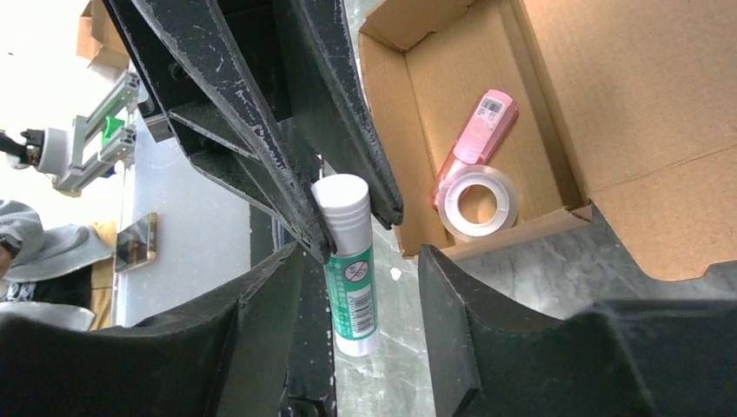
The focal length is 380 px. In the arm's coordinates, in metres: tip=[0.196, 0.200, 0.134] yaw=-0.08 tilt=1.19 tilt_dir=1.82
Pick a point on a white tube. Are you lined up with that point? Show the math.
White tube: pixel (339, 190)
Spot straight below the gripper: (490, 264)
Offset right in the image ≈ 0.016 m (as if seen from straight overhead; perspective puts the point's pixel left of the landing spot)
Offset up in the image ≈ 0.018 m
Image right, in the arm's axes = (cos(yaw), sin(yaw)) = (cos(-0.08), sin(-0.08)) = (0.997, -0.080)
Image up, in the arm's axes = (-sin(yaw), cos(yaw)) = (0.080, 0.997)
Move = offset right * image right + offset up * image up = 0.016 * (0.997, -0.080) + 0.018 * (0.080, 0.997) = (0.017, 0.017) m
New position = tip + move = (0.196, 0.200) + (0.017, 0.017) = (0.213, 0.217) m
Distance to move = sqrt(0.017^2 + 0.017^2) = 0.024 m
Lined up (within 0.02 m)? 0.024 >= 0.02, so no
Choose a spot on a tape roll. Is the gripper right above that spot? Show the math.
Tape roll: pixel (472, 175)
Spot straight below the gripper: (490, 264)
Offset right in the image ≈ 0.001 m
Offset up in the image ≈ 0.055 m
Image right, in the arm's axes = (cos(yaw), sin(yaw)) = (cos(-0.08), sin(-0.08)) = (0.997, -0.080)
Image up, in the arm's axes = (-sin(yaw), cos(yaw)) = (0.080, 0.997)
Move = offset right * image right + offset up * image up = 0.001 * (0.997, -0.080) + 0.055 * (0.080, 0.997) = (0.005, 0.055) m
New position = tip + move = (0.196, 0.200) + (0.005, 0.055) = (0.201, 0.255) m
Distance to move = sqrt(0.005^2 + 0.055^2) = 0.055 m
Lined up (within 0.02 m)? 0.055 >= 0.02, so no
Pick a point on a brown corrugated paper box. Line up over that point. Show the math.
Brown corrugated paper box: pixel (615, 69)
Spot straight below the gripper: (490, 264)
Offset right in the image ≈ 0.087 m
Offset up in the image ≈ 0.080 m
Image right, in the arm's axes = (cos(yaw), sin(yaw)) = (cos(-0.08), sin(-0.08)) = (0.997, -0.080)
Image up, in the arm's axes = (-sin(yaw), cos(yaw)) = (0.080, 0.997)
Move = offset right * image right + offset up * image up = 0.087 * (0.997, -0.080) + 0.080 * (0.080, 0.997) = (0.093, 0.073) m
New position = tip + move = (0.196, 0.200) + (0.093, 0.073) = (0.289, 0.273) m
Distance to move = sqrt(0.093^2 + 0.073^2) = 0.118 m
Lined up already (within 0.02 m)? 0.118 >= 0.02, so no
